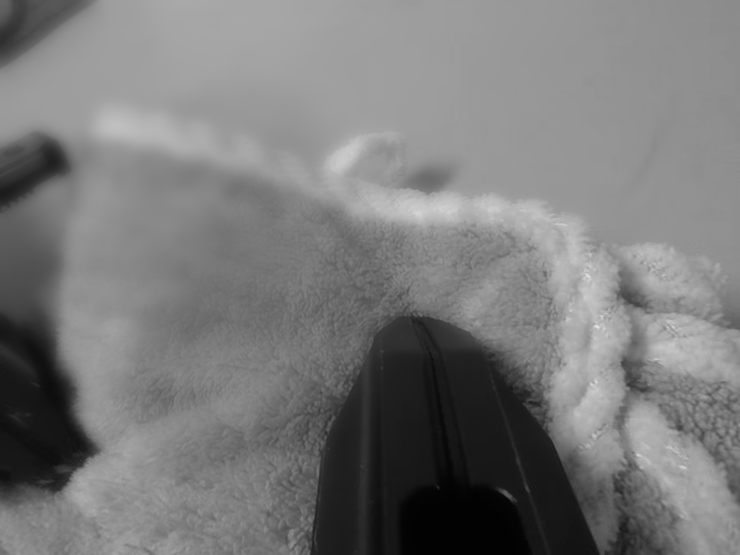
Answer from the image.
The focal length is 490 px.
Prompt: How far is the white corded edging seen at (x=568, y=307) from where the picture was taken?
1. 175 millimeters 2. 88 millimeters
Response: 2

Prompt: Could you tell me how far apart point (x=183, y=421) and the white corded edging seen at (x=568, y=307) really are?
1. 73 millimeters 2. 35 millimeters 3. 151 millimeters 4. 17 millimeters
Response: 1

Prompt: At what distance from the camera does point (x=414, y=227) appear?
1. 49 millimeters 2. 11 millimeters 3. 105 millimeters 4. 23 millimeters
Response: 3

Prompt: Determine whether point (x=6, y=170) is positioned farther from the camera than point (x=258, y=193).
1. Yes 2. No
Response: 1

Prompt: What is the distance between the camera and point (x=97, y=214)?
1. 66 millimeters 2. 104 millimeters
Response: 2

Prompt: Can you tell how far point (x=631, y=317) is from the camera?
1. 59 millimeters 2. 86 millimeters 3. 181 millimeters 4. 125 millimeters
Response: 2

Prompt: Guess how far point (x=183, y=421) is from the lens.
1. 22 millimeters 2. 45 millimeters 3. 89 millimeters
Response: 3

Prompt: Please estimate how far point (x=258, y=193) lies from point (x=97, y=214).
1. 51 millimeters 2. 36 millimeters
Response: 2

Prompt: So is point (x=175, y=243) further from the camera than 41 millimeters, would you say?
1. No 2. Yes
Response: 2

